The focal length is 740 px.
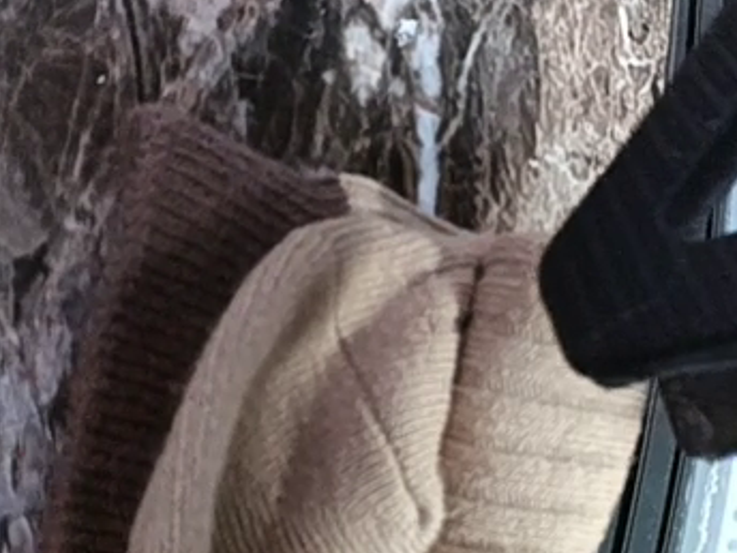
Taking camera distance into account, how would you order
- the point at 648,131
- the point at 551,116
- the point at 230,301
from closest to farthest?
the point at 648,131 → the point at 230,301 → the point at 551,116

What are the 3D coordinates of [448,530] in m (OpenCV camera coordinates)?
(0.009, 0.030, 0.083)

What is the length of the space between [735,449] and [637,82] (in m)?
0.11

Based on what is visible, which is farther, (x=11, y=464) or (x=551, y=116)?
(x=551, y=116)

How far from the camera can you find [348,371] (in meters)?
0.09

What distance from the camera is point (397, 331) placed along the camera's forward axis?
0.09 meters

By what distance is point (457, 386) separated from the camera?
88mm

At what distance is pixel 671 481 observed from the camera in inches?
7.25

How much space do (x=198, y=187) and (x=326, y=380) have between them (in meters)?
0.03

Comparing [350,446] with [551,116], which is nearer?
[350,446]

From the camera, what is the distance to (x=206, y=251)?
0.268 ft

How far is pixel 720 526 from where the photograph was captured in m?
0.21

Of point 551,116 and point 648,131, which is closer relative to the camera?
point 648,131

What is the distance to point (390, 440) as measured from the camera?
82 millimetres

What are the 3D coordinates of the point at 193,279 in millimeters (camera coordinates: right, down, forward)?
(-19, 0, 80)

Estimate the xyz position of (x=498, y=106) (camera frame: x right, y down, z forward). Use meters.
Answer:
(0.022, -0.029, 0.123)

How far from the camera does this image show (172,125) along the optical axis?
0.257 feet

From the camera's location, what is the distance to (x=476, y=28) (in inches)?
4.66

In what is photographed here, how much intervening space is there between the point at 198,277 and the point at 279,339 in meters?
0.01

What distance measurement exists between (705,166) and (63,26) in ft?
0.21

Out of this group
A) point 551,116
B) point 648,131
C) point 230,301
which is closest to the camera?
point 648,131

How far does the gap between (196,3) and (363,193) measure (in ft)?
0.11

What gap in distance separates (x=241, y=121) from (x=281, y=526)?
46mm
